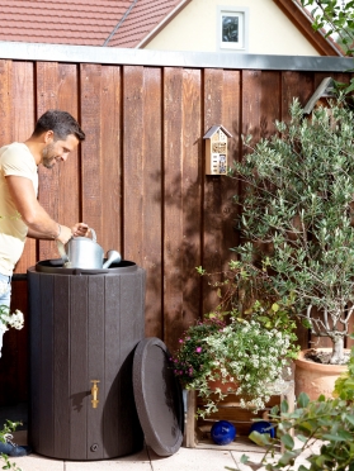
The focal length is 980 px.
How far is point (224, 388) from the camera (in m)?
5.320
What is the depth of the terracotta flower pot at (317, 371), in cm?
532.4
